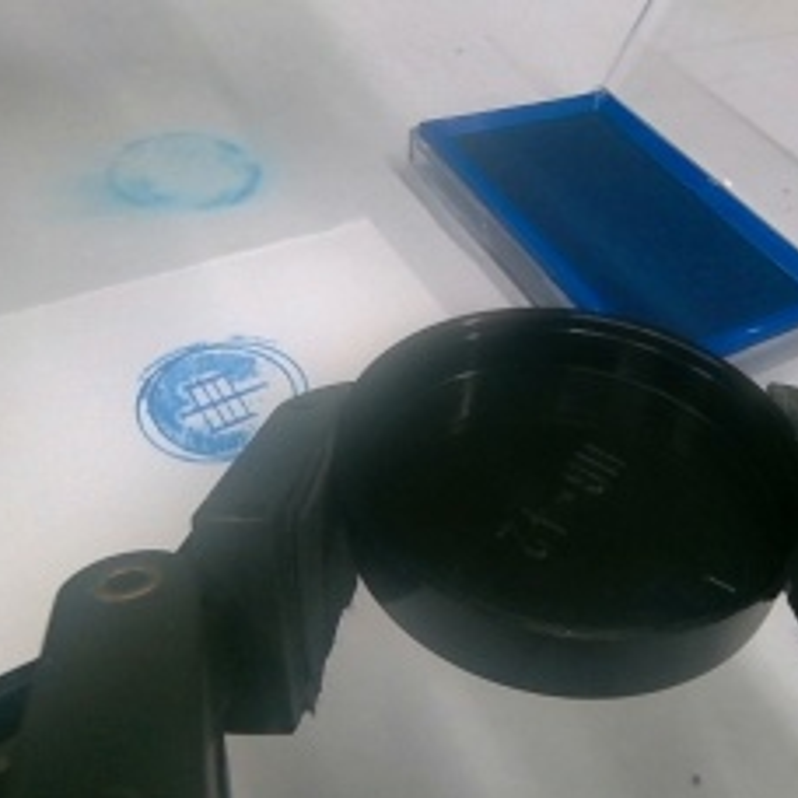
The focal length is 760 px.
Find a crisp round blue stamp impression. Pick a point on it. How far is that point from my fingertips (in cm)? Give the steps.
Where the fingertips would meet: pixel (559, 463), depth ≈ 11.2 cm
Crisp round blue stamp impression: pixel (215, 386), depth ≈ 19.9 cm
Forward = object depth - fingertip depth = 19.9 - 11.2 = 8.7 cm
Right of the fingertips ≈ -8.3 cm
Down from the fingertips ≈ -1.5 cm
Total distance = √(forward² + right² + down²) = √(8.7² + (-8.3)² + (-1.5)²) = 12.1 cm
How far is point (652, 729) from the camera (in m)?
0.158
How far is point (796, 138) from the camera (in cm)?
25.4
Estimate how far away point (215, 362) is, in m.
0.204
